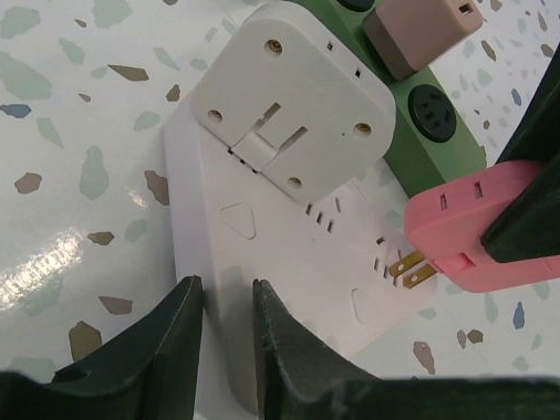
Sorting objects by depth in ascending order, with depth measured from the camera, which comes first, the square white adapter at (290, 113) or the green power strip at (432, 129)?
Options: the green power strip | the square white adapter
Answer: the square white adapter
A gripper heading camera-left to come level with the tan adapter at (428, 19) halts here. Which error is this, stopped short or overshot?
Options: overshot | stopped short
Answer: overshot
In a horizontally flipped copy of this image, which side of the tan adapter at (428, 19) would the square white adapter at (290, 113) be on, left or right?
Options: left | right
Answer: right
Horizontally speaking, is the green power strip at (432, 129) between the flat white power strip at (299, 269) and the left edge of the image?
Options: yes | no
Answer: no
With y pointing up, when moving the mouse from the green power strip at (432, 129) to the flat white power strip at (299, 269), is the vertical offset negative or positive?
Options: positive | negative
Answer: negative
Which side of the green power strip at (432, 129), right or left from the camera's view, is nearer to the square white adapter at (290, 113) for a hand to reach in?
Options: right | left
Answer: left
